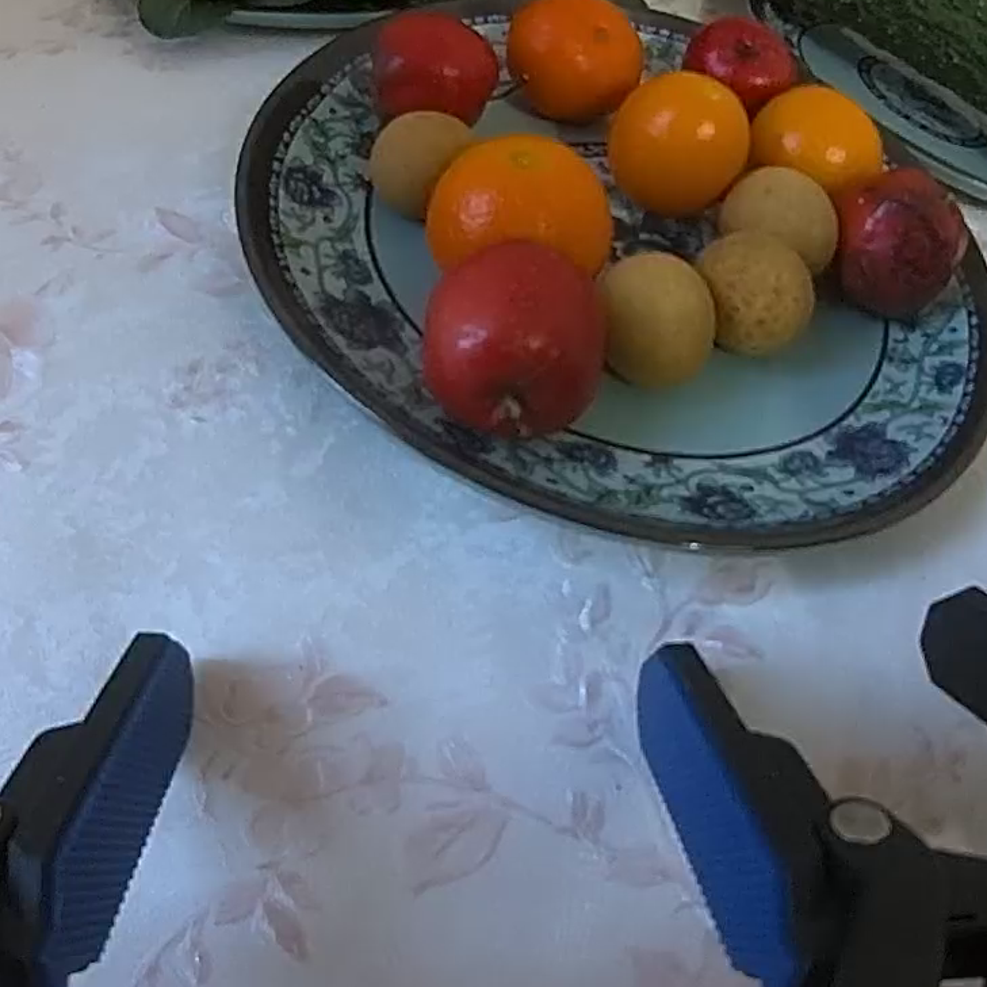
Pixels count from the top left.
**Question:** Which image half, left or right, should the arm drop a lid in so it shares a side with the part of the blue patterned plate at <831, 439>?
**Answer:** right

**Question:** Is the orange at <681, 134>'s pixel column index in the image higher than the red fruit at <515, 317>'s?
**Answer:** yes

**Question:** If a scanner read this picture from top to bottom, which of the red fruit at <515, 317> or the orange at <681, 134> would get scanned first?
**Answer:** the orange

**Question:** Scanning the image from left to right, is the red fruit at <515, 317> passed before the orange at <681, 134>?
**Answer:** yes

